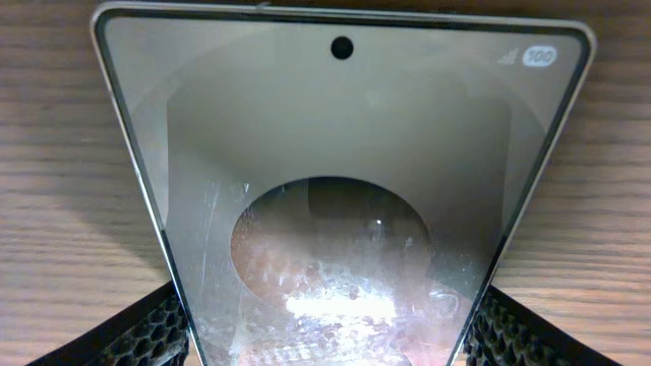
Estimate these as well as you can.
1. Tell me how far it is between the phone @ (341, 183) and the spot at (223, 208). In centimeters, please. Use a full sentence.
The 3D distance between the phone @ (341, 183) and the spot at (223, 208) comes to 2.7 cm.
2. What's the depth to the phone @ (341, 183) (centimeters)? Use a full sentence.
The z-distance from the camera to the phone @ (341, 183) is 7.0 cm.
3. Find which of the spot at (126, 286) and the spot at (294, 106) lies farther from the camera. Use a full sentence.
Given the spot at (126, 286) and the spot at (294, 106), the farther one from the lens is the spot at (126, 286).
4. Depth-wise, how much farther is the spot at (629, 327) than the spot at (265, 225) (centimeters)? Use a full sentence.
The range offset of the spot at (629, 327) beyond the spot at (265, 225) is 2.8 cm.
